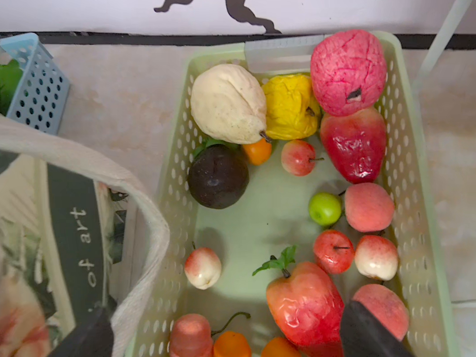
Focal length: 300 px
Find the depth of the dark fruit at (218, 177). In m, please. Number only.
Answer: 0.285
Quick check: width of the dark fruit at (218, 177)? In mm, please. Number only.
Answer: 59
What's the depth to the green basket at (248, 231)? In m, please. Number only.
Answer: 0.308
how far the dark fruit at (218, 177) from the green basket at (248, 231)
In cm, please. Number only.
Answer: 6.6
